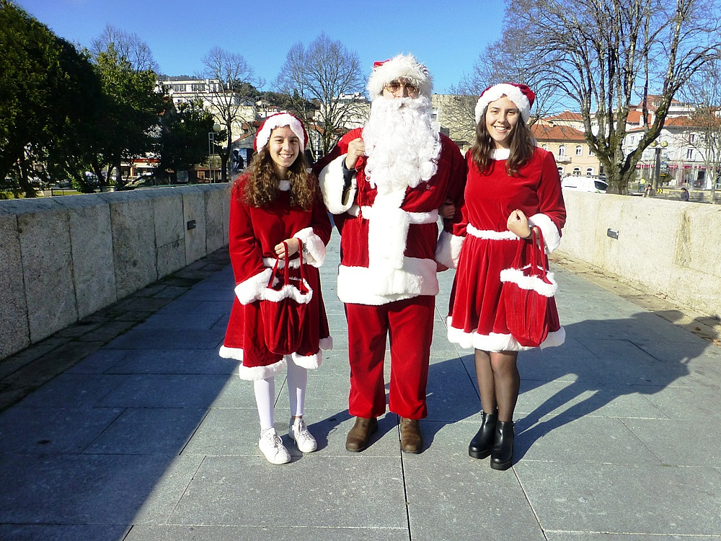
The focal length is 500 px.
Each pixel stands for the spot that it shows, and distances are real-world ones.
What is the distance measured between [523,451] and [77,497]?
7.12 ft

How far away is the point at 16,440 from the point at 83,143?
22786 millimetres

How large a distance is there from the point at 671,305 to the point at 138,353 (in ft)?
17.8

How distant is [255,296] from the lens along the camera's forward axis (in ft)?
7.95

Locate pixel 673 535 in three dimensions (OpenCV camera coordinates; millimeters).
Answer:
(1263, 1068, 2023)

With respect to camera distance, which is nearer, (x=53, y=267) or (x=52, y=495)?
(x=52, y=495)

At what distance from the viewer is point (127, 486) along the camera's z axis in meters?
2.30

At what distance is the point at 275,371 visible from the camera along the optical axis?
8.31 feet

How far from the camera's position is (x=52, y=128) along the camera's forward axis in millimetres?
20266

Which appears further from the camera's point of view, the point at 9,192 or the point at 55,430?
the point at 9,192

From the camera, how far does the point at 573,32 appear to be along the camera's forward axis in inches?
523

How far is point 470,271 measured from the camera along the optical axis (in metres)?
2.48

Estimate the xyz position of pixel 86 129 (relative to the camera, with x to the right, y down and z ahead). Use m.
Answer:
(-12.02, -6.19, 22.06)

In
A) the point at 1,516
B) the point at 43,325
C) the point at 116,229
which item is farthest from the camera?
the point at 116,229

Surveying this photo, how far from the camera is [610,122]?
551 inches

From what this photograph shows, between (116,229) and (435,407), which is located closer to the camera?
(435,407)

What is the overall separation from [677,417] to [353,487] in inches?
82.1

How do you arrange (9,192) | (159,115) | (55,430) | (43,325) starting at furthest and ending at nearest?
1. (159,115)
2. (9,192)
3. (43,325)
4. (55,430)

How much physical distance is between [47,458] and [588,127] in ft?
49.3

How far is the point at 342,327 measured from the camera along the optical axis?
479cm

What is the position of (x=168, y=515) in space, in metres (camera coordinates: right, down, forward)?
(-0.81, 1.03, 2.11)

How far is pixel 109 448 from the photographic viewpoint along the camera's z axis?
2.61 m

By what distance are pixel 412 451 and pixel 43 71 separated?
2309 centimetres
